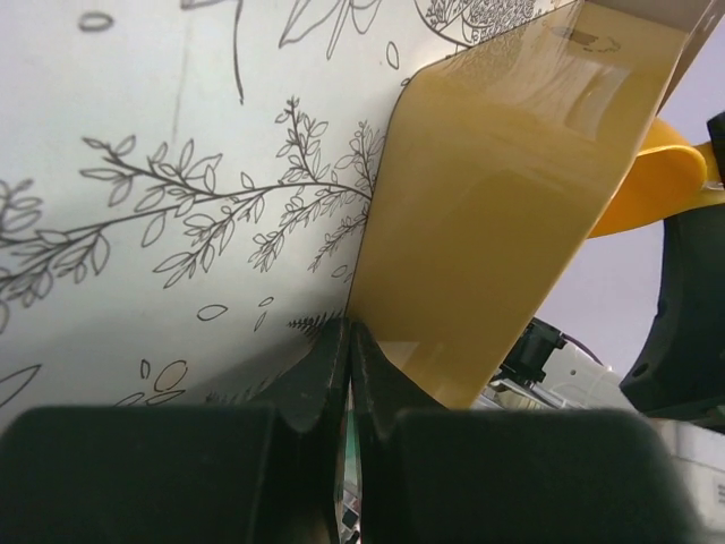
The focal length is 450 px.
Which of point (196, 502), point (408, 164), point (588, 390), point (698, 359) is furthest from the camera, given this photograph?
point (588, 390)

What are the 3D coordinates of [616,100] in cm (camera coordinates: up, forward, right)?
(4.1, 10.3, 6.2)

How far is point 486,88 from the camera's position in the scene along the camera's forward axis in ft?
0.33

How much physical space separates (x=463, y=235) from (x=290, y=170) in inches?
1.76

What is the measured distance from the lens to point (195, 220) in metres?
0.07

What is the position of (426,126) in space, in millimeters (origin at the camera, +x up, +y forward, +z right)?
(33, 98, 16)

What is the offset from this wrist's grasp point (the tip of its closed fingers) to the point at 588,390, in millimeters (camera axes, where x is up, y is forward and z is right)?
(-110, 346, 266)

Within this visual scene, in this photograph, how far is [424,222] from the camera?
0.11 m

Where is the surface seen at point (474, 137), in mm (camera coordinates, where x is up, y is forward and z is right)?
(29, 92, 25)

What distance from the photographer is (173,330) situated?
0.08 m

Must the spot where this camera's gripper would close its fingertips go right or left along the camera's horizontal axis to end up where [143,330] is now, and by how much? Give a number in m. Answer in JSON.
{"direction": "left", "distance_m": 0.031}

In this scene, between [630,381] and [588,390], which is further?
[588,390]

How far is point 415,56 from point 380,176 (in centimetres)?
2.9

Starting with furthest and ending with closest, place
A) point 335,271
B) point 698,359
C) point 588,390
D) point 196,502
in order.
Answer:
point 588,390, point 698,359, point 335,271, point 196,502

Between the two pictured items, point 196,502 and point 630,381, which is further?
point 630,381

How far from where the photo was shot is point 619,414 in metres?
0.03

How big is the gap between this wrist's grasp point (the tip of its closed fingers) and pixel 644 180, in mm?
142

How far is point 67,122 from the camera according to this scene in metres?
0.04

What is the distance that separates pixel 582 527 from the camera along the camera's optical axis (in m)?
0.03

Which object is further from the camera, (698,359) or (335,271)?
(698,359)

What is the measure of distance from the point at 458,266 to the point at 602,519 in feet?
0.27

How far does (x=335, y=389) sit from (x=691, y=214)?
0.20 metres

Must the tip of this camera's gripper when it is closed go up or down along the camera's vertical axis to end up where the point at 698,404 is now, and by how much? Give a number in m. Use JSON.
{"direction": "down", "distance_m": 0.028}

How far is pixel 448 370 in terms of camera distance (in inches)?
5.12

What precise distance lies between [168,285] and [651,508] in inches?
2.52

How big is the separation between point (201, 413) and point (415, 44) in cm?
9.0

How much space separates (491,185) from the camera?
9.3cm
